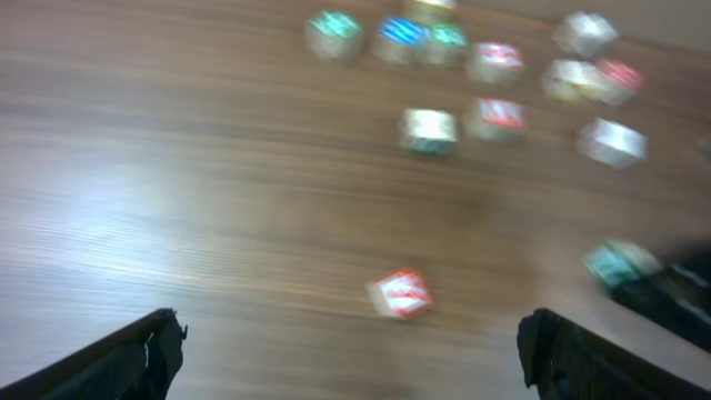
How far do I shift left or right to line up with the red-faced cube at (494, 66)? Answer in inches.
right 5.9 in
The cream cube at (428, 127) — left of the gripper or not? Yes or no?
no
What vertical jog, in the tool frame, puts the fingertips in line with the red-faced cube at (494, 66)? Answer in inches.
up 1.3 in
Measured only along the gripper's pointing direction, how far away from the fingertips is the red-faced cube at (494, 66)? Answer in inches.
13.7 in
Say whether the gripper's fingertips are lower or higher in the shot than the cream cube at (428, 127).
lower
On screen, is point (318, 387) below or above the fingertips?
below
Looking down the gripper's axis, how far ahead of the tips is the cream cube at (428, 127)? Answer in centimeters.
26.9 cm
